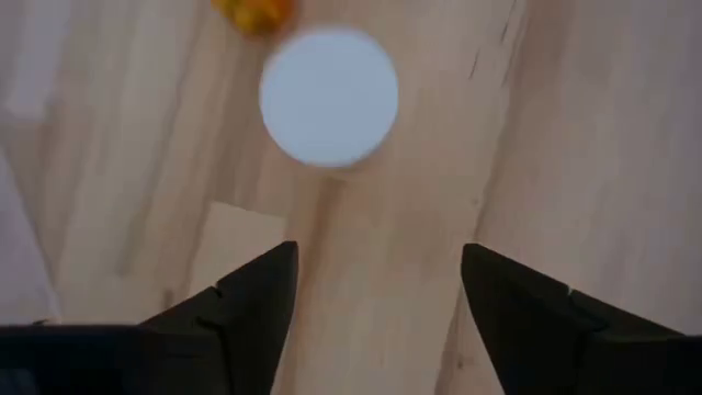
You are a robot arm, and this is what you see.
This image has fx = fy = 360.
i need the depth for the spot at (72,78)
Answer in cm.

18.2 cm

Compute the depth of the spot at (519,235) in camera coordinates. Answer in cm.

18.0 cm

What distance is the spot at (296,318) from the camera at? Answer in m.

0.181 m

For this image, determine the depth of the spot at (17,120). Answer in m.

0.183 m

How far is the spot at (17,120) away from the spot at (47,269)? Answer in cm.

7.9 cm

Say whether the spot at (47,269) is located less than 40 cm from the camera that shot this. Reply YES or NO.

YES

